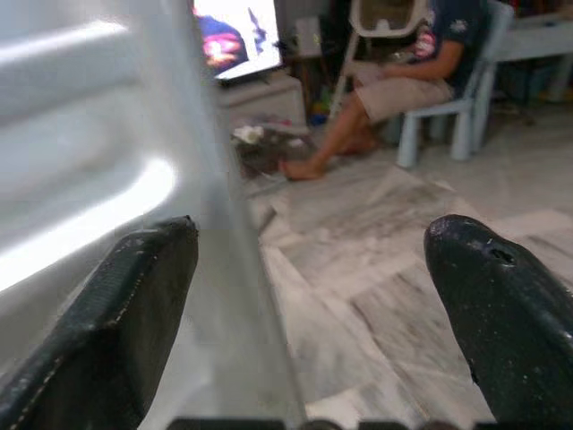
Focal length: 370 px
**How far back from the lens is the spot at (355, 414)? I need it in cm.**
85

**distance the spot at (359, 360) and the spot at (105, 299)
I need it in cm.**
98

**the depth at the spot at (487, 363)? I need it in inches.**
3

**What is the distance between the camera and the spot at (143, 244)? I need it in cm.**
8

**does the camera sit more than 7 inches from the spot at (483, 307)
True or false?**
False.

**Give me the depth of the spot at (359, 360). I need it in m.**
0.95

